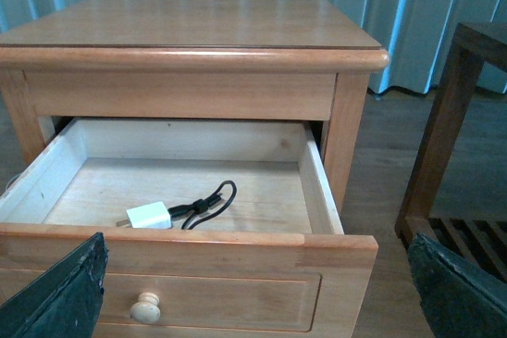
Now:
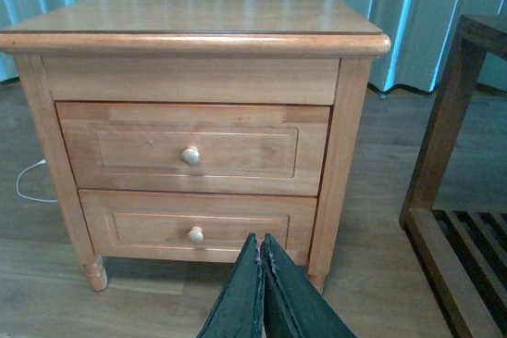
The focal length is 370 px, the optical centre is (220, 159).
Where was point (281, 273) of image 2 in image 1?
on the gripper
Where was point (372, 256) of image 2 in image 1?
hidden
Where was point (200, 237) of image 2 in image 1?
hidden
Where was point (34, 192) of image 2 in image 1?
hidden
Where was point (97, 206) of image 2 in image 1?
hidden
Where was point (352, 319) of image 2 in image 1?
hidden
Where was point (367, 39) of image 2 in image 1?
[365, 54]
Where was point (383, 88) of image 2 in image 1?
[378, 90]
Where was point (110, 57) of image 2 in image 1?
[96, 72]
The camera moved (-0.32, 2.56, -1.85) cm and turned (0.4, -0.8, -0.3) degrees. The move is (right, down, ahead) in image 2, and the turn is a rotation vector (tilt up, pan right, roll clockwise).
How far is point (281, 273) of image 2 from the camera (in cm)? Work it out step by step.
Same point in image 1: it moves with the camera, so can't triangulate
Depth by eye ~ 8.0 cm
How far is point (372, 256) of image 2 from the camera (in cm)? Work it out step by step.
Same point in image 1: hidden, so can't triangulate
Depth by eye ~ 79.2 cm
